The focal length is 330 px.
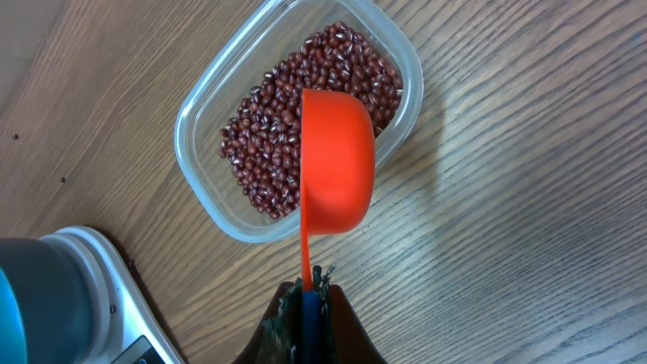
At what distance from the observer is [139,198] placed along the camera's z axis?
347mm

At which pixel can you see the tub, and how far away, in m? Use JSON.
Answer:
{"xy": [198, 182], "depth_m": 0.219}

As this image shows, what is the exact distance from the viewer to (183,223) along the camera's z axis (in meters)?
0.324

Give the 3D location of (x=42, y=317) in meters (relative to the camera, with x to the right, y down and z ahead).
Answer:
(-0.230, 0.114, 0.269)

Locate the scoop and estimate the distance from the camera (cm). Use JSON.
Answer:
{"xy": [334, 161], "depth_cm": 12.7}

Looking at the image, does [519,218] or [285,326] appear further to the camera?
[519,218]

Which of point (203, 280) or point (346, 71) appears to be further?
point (203, 280)

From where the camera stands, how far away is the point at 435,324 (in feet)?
0.768

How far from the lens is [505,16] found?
0.687ft

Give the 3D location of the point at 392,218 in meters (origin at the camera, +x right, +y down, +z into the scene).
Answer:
(0.053, 0.028, 0.243)

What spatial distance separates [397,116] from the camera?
6.72 inches

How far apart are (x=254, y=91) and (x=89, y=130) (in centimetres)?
26.0

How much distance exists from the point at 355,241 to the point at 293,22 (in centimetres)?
16.1

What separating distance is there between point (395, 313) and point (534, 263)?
0.100 meters

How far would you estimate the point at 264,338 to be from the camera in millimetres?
63

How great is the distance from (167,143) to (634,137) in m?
0.364

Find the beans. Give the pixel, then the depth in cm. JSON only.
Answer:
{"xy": [269, 120], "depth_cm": 23.0}

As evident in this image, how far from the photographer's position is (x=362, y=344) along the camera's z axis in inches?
2.39

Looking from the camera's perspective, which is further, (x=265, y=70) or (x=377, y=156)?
(x=265, y=70)

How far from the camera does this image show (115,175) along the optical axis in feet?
1.182
